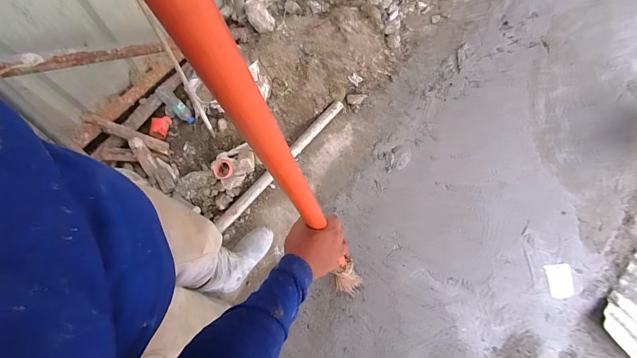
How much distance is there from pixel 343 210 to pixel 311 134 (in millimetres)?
376

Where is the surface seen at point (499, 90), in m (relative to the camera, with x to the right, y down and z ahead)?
(0.918, -0.453, 1.629)

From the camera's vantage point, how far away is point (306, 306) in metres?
1.32

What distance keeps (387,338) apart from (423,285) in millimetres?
263

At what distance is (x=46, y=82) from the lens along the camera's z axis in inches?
43.10

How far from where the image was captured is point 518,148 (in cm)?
155.3

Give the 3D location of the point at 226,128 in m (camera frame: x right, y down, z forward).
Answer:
(-0.418, -0.231, 1.459)

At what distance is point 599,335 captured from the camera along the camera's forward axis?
52.66 inches

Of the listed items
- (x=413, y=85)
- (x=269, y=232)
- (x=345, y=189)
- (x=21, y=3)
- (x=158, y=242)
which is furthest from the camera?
(x=413, y=85)

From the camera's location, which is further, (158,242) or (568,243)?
(568,243)

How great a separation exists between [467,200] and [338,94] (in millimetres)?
773

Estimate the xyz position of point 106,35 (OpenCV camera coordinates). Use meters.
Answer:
(-0.736, -0.500, 1.114)

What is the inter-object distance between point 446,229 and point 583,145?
32.38 inches

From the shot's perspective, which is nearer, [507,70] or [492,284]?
[492,284]

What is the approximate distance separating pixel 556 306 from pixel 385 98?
1.19 metres

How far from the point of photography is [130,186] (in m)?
0.39

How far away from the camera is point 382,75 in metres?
1.63

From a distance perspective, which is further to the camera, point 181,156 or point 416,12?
point 416,12

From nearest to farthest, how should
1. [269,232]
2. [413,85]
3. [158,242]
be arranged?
[158,242], [269,232], [413,85]

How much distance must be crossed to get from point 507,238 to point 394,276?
0.54 metres

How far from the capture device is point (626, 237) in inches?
57.39

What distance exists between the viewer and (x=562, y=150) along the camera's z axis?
1.55 meters

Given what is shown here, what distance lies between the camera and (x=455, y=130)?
1563 millimetres
